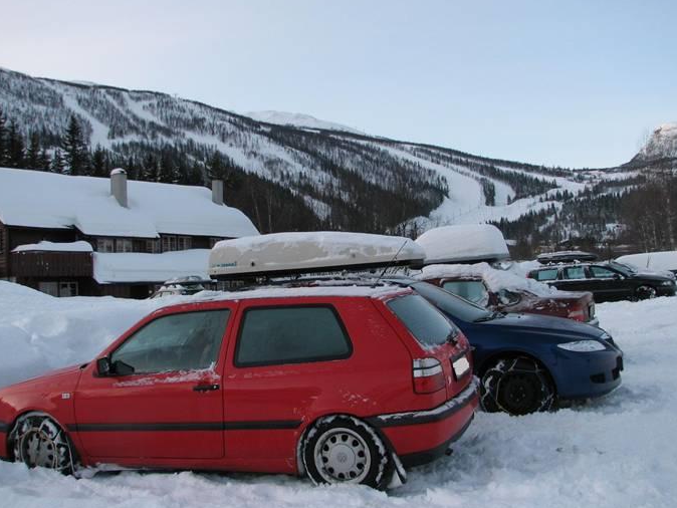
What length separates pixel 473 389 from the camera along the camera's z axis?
195 inches

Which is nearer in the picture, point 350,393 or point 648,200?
point 350,393

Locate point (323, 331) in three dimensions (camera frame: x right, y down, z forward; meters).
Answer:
(-0.11, 0.59, 4.49)

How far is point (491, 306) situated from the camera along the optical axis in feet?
28.4

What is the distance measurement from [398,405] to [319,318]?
2.89 ft

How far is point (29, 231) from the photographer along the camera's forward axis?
118ft

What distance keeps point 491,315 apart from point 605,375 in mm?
1429

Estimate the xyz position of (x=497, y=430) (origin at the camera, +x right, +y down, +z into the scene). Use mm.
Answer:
(1466, 1624, 5500)

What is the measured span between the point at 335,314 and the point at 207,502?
1609 millimetres

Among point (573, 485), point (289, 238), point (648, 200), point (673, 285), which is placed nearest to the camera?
point (573, 485)

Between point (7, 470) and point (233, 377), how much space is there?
2.11 m

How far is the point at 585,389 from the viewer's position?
19.8ft

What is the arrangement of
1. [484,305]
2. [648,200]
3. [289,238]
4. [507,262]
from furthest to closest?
[648,200]
[507,262]
[484,305]
[289,238]

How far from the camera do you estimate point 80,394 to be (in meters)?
4.90

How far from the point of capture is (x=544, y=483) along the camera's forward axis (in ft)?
13.5

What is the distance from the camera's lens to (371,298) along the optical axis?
14.8 feet

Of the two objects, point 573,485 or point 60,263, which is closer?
point 573,485

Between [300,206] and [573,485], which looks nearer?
[573,485]

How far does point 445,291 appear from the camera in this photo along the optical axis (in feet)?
24.4

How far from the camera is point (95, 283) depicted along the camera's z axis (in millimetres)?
36364

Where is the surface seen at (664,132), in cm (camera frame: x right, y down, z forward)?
(3518, -1318, 6442)

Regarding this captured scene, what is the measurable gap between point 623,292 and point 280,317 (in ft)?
56.3

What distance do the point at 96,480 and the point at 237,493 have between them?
131 cm
